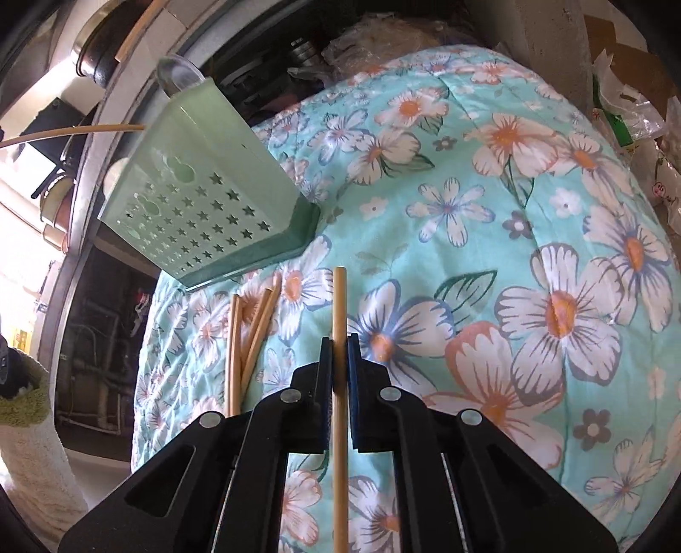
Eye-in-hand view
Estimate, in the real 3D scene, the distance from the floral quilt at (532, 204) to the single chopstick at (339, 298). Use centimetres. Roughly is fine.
Roughly 11 centimetres.

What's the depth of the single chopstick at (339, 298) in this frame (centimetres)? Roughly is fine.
It's about 13 centimetres away.

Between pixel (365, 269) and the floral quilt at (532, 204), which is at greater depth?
Looks like pixel (365, 269).

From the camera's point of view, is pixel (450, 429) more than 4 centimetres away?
Yes

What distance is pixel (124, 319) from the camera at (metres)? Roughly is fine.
Pixel (124, 319) sits about 1.13 metres away.

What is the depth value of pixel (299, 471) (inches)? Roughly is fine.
Pixel (299, 471) sits about 5 inches away.

